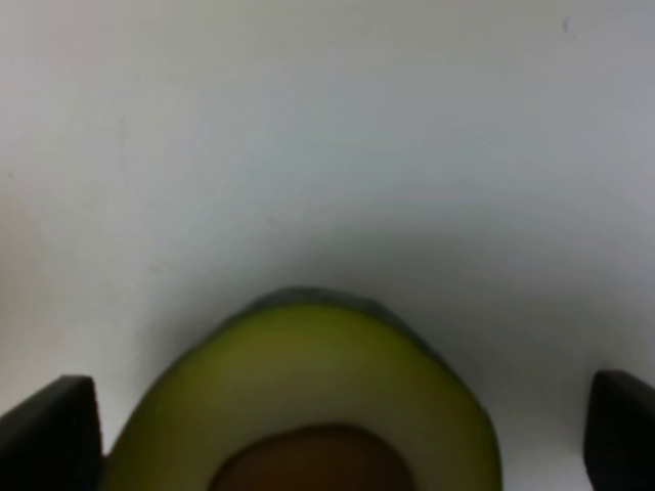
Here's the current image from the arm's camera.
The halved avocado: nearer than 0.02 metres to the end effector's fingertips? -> No
